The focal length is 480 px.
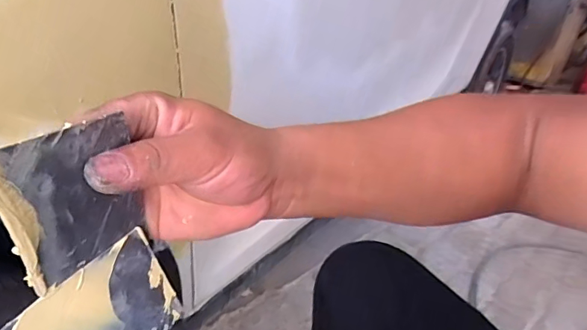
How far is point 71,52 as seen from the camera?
1.487 feet

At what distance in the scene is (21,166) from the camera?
0.201 m

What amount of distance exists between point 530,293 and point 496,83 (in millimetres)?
996

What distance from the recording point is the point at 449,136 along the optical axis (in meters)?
0.376

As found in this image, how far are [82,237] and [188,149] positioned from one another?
0.075 meters

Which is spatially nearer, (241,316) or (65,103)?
(65,103)

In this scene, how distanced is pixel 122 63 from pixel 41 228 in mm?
325

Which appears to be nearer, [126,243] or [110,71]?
[126,243]

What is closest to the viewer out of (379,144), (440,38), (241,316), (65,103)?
(379,144)

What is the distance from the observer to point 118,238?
279mm

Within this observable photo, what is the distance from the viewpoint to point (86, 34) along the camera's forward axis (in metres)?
0.471

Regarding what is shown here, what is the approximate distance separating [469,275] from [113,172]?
4.485 feet

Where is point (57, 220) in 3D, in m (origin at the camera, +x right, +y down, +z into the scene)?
(-0.117, 0.028, 0.230)

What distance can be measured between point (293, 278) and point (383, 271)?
0.703 metres

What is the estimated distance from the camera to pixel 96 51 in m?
0.480

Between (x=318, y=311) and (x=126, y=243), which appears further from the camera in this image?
(x=318, y=311)

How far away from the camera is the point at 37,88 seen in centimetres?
41.9

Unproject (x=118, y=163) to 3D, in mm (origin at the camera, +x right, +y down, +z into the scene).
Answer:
(-86, 0, 233)

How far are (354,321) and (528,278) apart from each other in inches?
38.94

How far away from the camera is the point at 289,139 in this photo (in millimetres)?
323

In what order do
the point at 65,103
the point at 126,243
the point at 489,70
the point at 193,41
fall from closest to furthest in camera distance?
the point at 126,243 → the point at 65,103 → the point at 193,41 → the point at 489,70

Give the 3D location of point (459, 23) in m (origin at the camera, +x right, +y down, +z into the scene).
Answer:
(0.503, -0.428, 1.564)

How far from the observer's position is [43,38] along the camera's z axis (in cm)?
42.4
